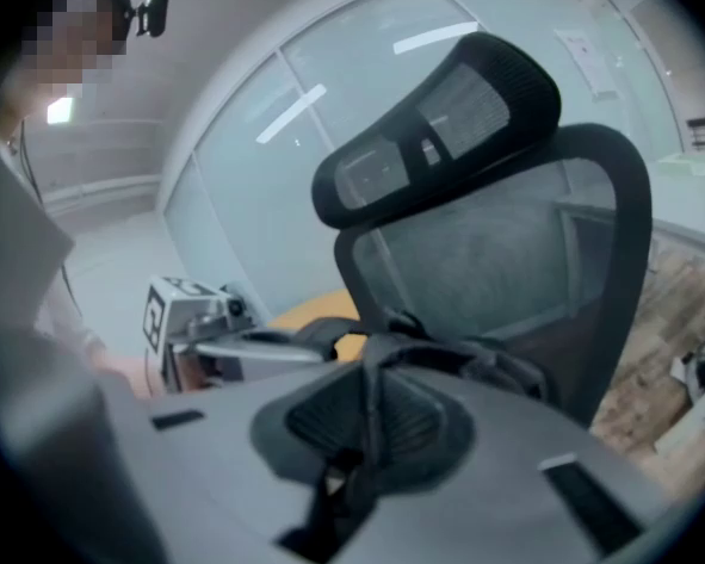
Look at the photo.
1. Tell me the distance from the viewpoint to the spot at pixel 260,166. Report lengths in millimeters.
950
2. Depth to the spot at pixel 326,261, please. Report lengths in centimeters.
105.1
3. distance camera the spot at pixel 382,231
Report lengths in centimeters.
34.1
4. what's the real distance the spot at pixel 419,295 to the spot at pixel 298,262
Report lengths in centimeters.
93.1
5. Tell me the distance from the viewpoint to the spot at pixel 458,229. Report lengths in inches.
9.3
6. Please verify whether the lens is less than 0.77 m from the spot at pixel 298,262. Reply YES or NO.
NO
